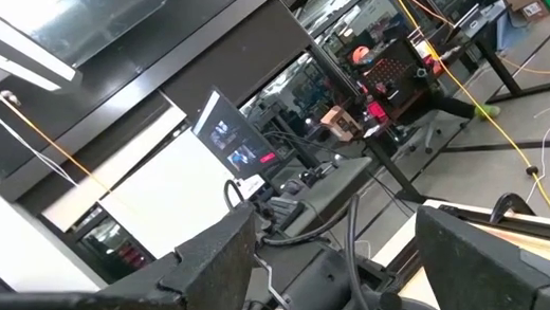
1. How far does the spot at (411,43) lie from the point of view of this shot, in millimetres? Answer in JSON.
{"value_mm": 2542}
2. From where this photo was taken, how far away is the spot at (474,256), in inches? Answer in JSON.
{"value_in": 2.8}
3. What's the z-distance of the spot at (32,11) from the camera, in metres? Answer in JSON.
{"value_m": 2.589}
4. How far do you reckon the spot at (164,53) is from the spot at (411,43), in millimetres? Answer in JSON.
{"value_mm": 2367}
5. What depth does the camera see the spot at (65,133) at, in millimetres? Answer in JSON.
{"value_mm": 3412}
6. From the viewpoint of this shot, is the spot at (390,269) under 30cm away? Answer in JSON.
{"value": false}
